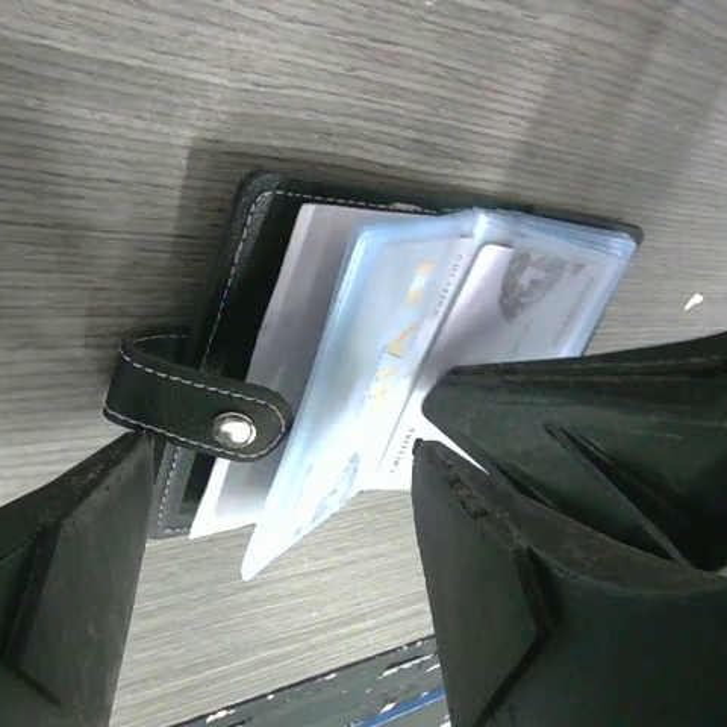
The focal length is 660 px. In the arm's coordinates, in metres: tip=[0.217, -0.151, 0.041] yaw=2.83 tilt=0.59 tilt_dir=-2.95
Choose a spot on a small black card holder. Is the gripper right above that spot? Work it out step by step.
Small black card holder: at (180, 397)
Where the gripper would land: (236, 394)
Gap right in the picture ≈ -0.019 m
Gap up in the picture ≈ 0.017 m
Picture right, in the arm's axes = (cos(yaw), sin(yaw)) = (cos(2.83), sin(2.83)) = (-0.952, 0.307)
Picture up, in the arm's axes = (-sin(yaw), cos(yaw)) = (-0.307, -0.952)
Move = gap right × picture right + gap up × picture up = -0.019 × (-0.952, 0.307) + 0.017 × (-0.307, -0.952) = (0.013, -0.022) m
Target = tip + move = (0.217, -0.151) + (0.013, -0.022) = (0.230, -0.173) m
Length of the move = √(0.013² + (-0.022)²) = 0.026 m
Lined up (within 0.02 m)? 0.026 ≥ 0.02, so no
